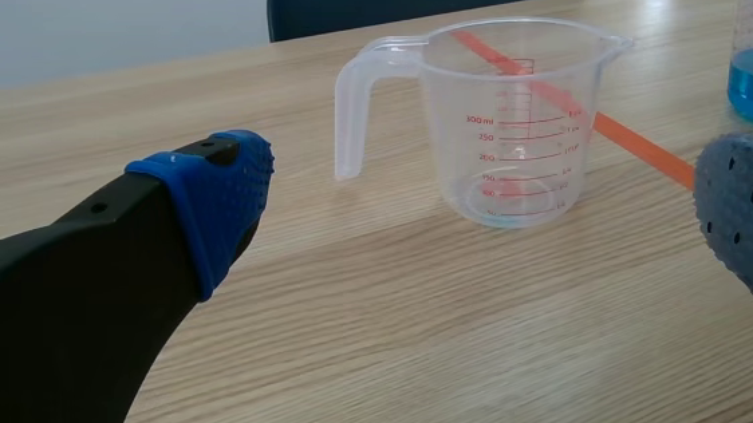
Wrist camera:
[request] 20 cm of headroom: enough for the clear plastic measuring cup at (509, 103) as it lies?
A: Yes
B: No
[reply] A
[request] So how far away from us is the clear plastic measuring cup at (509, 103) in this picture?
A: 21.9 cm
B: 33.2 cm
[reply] A
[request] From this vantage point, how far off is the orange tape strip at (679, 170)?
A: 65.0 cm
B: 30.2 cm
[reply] B
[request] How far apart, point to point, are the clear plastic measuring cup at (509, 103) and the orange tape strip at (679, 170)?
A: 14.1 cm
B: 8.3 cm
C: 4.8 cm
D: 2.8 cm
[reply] A
